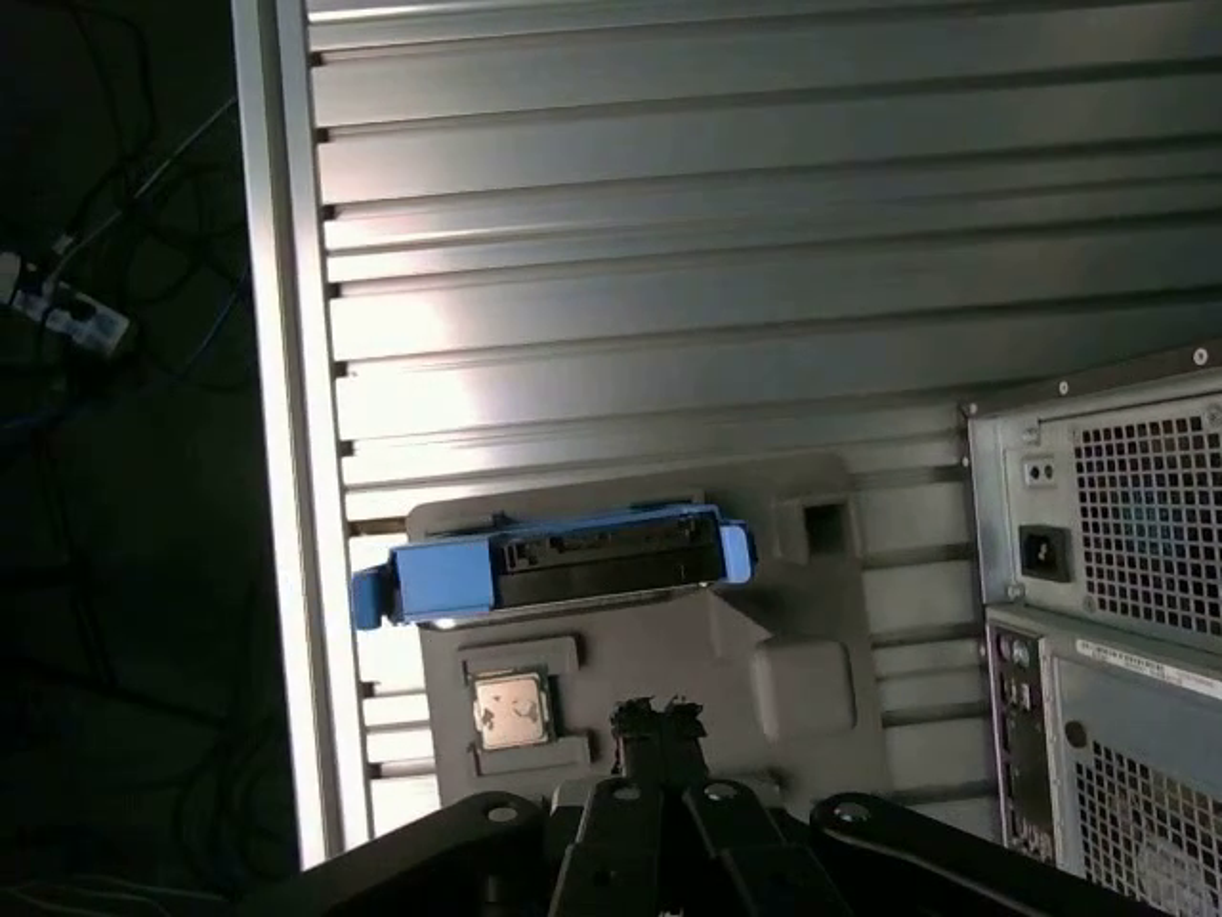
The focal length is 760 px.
open gripper how much for the processor chip @ (510, 698)?
Answer:
I'd put it at 35 mm.
